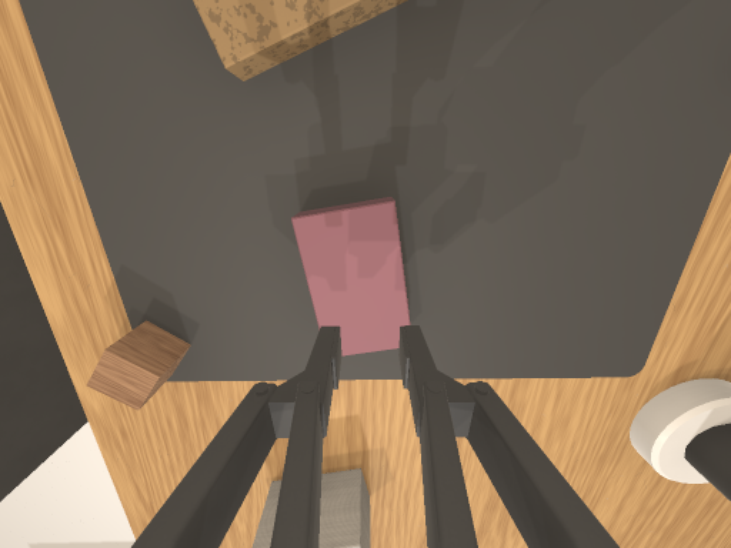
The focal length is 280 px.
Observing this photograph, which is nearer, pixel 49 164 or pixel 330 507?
pixel 49 164

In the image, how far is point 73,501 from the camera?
4.256 ft

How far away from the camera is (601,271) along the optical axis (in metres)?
0.188

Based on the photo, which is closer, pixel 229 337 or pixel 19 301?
pixel 229 337

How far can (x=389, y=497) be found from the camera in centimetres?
27.0

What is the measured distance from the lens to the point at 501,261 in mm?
185

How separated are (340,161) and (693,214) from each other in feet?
0.715

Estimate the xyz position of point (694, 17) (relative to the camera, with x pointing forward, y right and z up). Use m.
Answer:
(0.141, 0.163, 0.127)

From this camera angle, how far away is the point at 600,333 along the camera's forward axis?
20.4 centimetres

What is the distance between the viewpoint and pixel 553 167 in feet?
0.541

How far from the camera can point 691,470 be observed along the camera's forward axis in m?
0.225

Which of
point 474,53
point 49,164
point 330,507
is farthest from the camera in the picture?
point 330,507

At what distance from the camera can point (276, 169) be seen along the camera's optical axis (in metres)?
0.165

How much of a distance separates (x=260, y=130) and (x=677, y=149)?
0.774 ft

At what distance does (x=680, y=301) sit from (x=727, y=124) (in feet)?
0.365

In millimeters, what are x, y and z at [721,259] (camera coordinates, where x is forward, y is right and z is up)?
(187, 234, 10)

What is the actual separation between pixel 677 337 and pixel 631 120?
0.163 m

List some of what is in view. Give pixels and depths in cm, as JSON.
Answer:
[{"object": "cube", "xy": [137, 364], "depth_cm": 17.3}, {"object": "block", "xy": [336, 511], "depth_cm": 22.6}, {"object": "box", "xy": [356, 271], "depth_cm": 16.2}]
